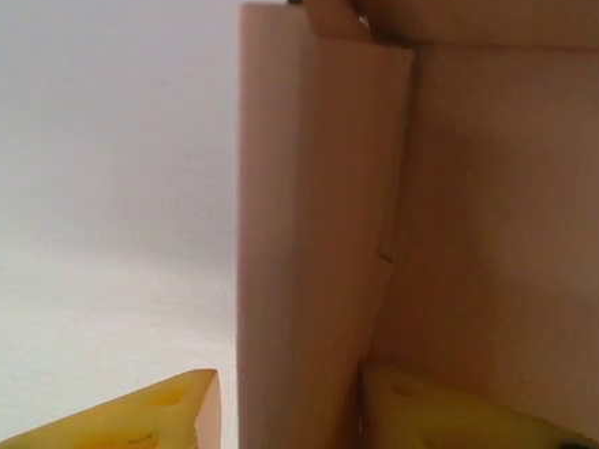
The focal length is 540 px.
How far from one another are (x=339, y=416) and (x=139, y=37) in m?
0.124

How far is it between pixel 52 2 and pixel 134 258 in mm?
85

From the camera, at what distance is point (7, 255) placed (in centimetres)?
16.2

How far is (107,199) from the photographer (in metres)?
0.159

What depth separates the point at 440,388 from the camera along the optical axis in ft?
0.267

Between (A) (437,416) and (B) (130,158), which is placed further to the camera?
(B) (130,158)

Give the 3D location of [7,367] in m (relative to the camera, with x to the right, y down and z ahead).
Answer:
(-0.091, 0.045, 0.163)

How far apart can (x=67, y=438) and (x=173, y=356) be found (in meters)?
0.090

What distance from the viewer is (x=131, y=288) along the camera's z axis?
0.521 ft

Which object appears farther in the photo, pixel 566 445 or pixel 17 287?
pixel 17 287

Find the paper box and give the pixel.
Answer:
(556,225)

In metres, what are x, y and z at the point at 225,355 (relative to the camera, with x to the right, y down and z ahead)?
(-0.022, 0.038, 0.157)

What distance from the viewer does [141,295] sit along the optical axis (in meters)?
0.159

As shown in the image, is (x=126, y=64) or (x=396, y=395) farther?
(x=126, y=64)

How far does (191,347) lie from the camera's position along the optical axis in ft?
0.516

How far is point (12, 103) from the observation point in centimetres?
16.2

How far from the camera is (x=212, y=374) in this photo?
0.292ft
